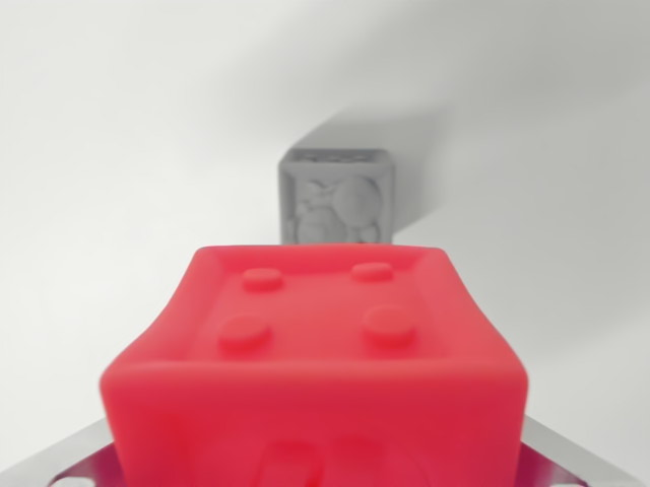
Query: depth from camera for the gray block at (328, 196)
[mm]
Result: 240
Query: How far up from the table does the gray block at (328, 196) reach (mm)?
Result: 51
